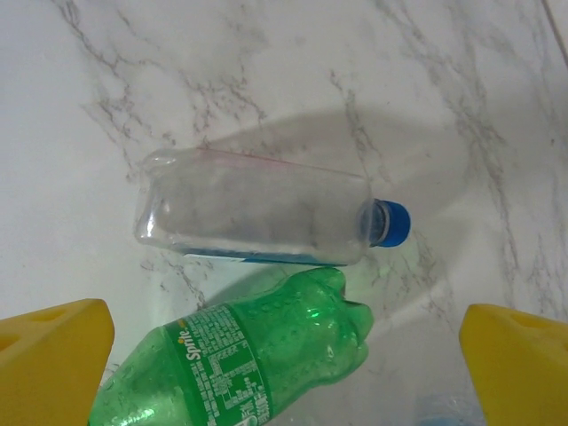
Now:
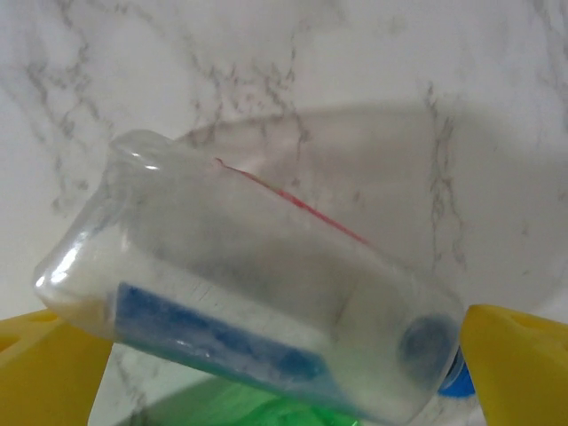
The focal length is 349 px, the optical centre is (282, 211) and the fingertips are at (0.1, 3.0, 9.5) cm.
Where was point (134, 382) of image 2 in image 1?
[194, 285]
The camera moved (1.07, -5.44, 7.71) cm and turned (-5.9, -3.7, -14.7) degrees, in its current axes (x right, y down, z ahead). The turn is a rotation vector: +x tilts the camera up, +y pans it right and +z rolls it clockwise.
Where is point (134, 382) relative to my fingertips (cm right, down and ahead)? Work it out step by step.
Match in image 1: (194, 285)
Lens distortion: small
Without the rotation = (194, 285) rotated by (5.9, 3.7, 14.7) degrees = (208, 227)
Parallax in y = 227 - 382 = -155 px
Pixels from centre = 227 - 211 = 16 px
Depth = (focal length * move down - pixels from centre * move ahead) / parallax = (349 * (-5.44) - 16 * 7.71) / (-155) = (-1898.56 - 123.36) / (-155) = -2021.92 / (-155) = 13.0 cm
Right of the camera ~ -5.6 cm
Down from the camera ~ 6.5 cm
From the fingertips = (right, down, depth) - fingertips = (-5.6, 6.5, 13.0) - (0.1, 3.0, 9.5) = (-5.7, 3.5, 3.5) cm
If I closed now, would that point be between the fingertips? no
